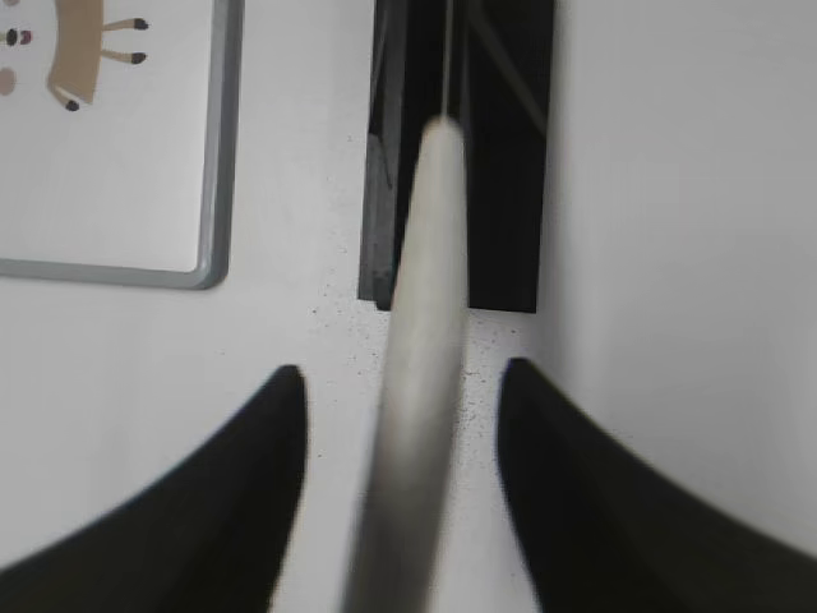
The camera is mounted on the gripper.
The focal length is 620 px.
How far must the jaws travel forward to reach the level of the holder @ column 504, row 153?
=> 0.164 metres
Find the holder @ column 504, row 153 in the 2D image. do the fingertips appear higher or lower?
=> lower
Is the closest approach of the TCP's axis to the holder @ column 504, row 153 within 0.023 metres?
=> no
